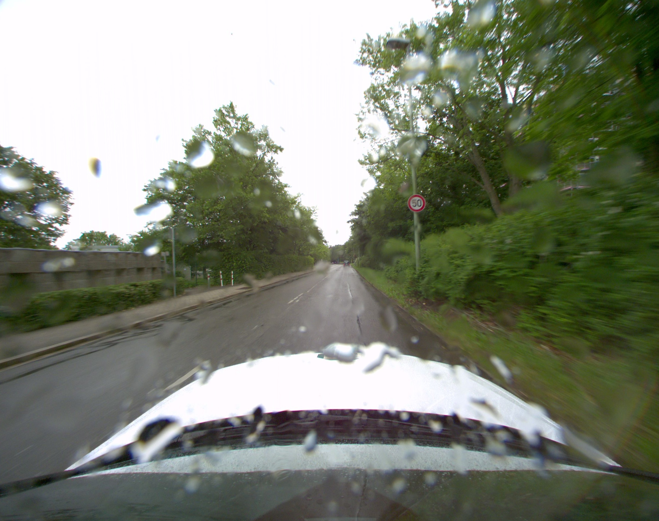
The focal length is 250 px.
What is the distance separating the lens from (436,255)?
7.62m

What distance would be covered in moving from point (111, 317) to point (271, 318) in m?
5.01

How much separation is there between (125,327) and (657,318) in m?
9.51

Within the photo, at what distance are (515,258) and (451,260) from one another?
82.9 inches

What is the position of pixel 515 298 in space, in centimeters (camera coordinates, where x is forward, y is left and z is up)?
(443, -326, -69)

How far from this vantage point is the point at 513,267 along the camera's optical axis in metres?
4.11

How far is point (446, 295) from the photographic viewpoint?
6107mm

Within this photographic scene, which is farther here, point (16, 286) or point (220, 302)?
point (220, 302)

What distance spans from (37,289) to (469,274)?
36.8 ft

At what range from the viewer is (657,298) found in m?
2.44

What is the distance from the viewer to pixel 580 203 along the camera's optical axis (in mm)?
3498

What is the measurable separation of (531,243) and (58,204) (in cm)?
3576

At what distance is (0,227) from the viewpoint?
19301 millimetres

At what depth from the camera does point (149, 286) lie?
9.74 m

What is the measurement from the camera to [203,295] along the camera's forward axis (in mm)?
12018

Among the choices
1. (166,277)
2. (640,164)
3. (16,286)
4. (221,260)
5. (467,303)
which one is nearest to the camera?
(640,164)

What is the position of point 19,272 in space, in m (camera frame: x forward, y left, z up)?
(6.58, 8.39, -0.34)

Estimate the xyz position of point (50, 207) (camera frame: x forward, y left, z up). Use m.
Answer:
(23.32, 26.80, 4.85)

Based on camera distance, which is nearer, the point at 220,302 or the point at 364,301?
the point at 364,301

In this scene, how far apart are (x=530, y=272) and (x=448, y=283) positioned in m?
2.57

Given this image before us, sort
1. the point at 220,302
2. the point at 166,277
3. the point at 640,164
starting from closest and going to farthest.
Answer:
the point at 640,164 → the point at 220,302 → the point at 166,277

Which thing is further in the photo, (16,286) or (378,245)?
(378,245)

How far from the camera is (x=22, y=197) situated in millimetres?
20769
